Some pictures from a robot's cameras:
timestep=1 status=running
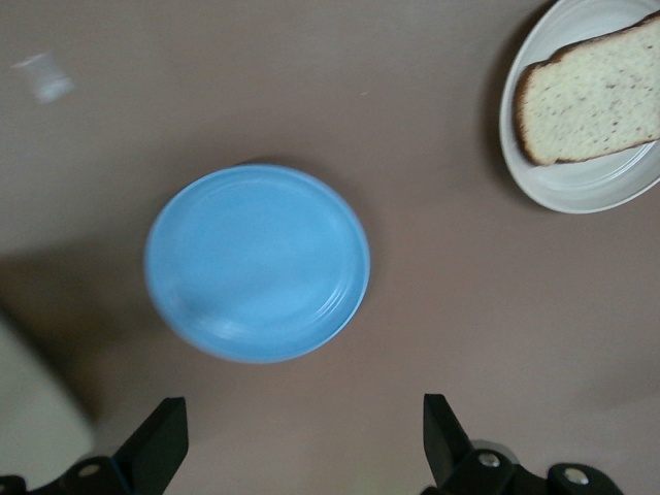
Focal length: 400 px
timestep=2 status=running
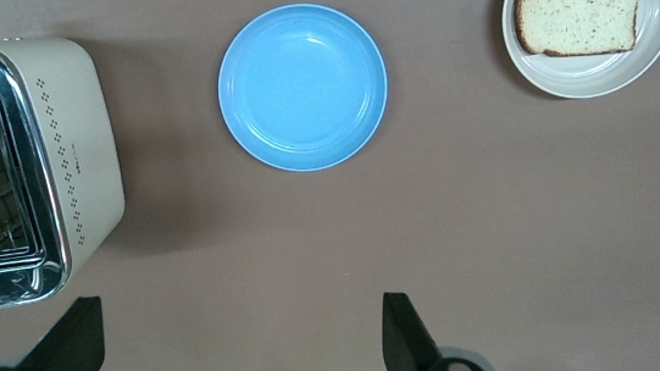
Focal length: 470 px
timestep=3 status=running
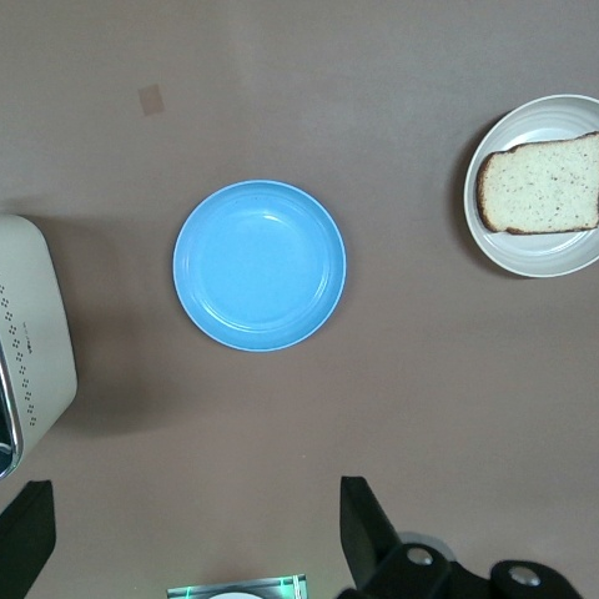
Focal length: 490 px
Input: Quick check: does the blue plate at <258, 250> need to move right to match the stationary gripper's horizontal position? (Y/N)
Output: N
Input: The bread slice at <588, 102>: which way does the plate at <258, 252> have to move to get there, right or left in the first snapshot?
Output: right
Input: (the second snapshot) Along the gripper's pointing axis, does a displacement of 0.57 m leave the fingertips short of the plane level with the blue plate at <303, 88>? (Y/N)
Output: N
